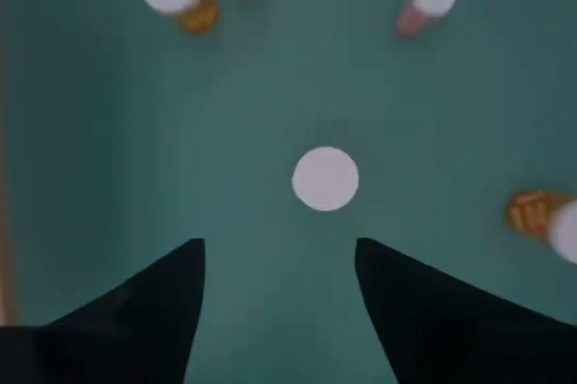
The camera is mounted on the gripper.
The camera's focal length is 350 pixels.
> From the tips of the fingers, how far forward along the approach axis is the white cap seen at column 568, row 228?
10.2 cm more.
> How far do I need to slide sideways to line up with the white cap seen at column 568, row 228?
19.3 cm right, more or less.
